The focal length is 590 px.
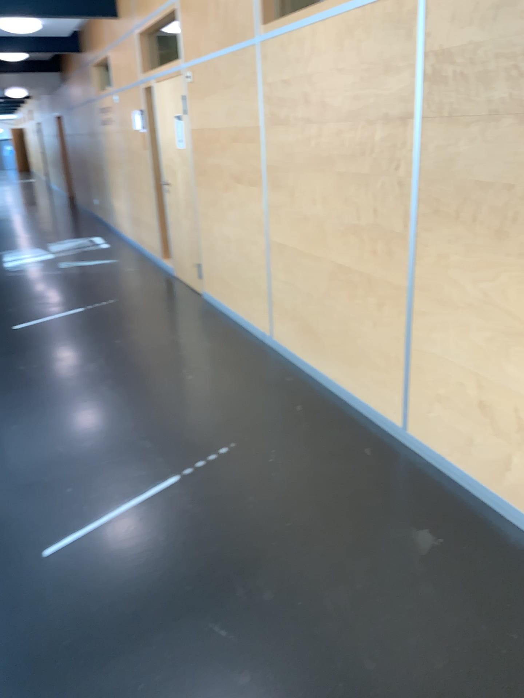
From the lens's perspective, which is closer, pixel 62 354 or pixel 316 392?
pixel 316 392

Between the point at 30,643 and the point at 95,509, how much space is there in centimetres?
70

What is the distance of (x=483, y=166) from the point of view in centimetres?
214

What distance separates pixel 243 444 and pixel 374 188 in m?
1.44

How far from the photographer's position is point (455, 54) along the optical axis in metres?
2.15

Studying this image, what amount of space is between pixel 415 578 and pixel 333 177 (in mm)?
1973

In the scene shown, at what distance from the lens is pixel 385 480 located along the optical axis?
8.83 feet

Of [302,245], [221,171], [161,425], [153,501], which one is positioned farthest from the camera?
[221,171]

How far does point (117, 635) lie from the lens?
1921 millimetres

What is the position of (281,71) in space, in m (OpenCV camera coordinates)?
(0.12, -1.56, 3.38)

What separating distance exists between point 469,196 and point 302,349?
1.78 metres

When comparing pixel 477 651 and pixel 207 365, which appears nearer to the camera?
pixel 477 651

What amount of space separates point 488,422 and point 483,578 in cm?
59

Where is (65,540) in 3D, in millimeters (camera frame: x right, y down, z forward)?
(-794, 807, 2383)

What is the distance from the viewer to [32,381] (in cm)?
391

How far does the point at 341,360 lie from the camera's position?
336 cm

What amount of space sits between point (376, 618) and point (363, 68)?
230 centimetres

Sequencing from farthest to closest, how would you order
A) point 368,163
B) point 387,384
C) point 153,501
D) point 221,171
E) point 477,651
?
point 221,171, point 387,384, point 368,163, point 153,501, point 477,651

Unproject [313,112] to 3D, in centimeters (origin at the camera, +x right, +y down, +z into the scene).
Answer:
(28, -123, 313)

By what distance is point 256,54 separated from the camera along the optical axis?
3.65m

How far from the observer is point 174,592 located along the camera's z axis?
6.86 feet

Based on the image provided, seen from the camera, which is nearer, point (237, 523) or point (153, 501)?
point (237, 523)

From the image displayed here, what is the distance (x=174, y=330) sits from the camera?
478 centimetres
